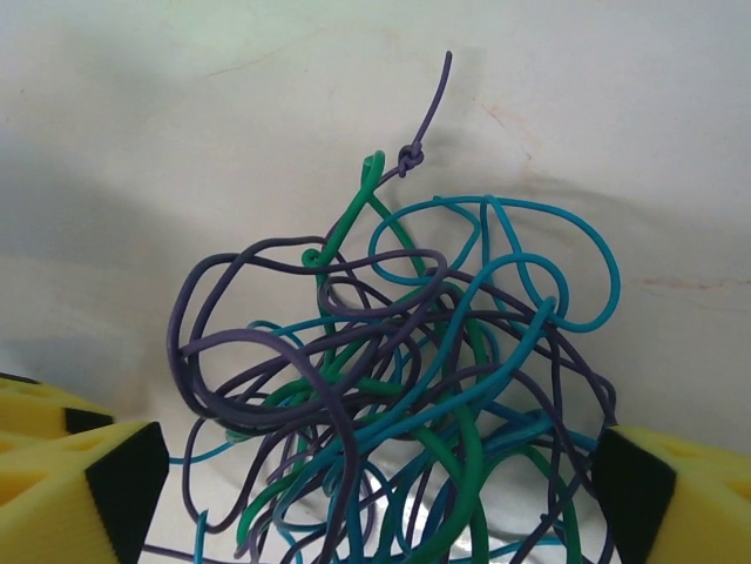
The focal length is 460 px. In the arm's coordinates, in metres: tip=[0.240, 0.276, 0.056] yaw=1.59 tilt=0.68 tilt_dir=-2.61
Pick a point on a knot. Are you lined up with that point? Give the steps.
Knot: at (411, 153)
Spot straight below the gripper: (435, 413)
Gap right in the image ≈ -0.006 m
Gap up in the image ≈ 0.079 m
Image right, in the arm's axes = (cos(yaw), sin(yaw)) = (cos(1.59), sin(1.59)) = (-0.019, 1.000)
Image up, in the arm's axes = (-sin(yaw), cos(yaw)) = (-1.000, -0.019)
Move = gap right × image right + gap up × image up = -0.006 × (-0.019, 1.000) + 0.079 × (-1.000, -0.019) = (-0.079, -0.008) m
Target = tip + move = (0.240, 0.276) + (-0.079, -0.008) = (0.161, 0.268) m
Distance to move = √((-0.079)² + (-0.008)²) = 0.079 m
Lined up (within 0.02 m)? 0.079 ≥ 0.02, so no
